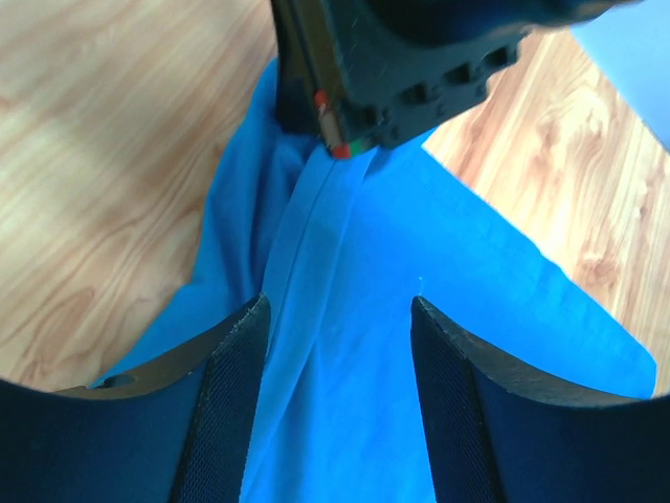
closest to lens, pixel (250, 60) or pixel (433, 365) ... pixel (433, 365)
closest to lens, pixel (439, 193) or pixel (7, 136) ... pixel (7, 136)
pixel (250, 60) to pixel (433, 365) dist ... 16.5 centimetres
pixel (177, 43) distance from viewpoint ... 18.1 centimetres
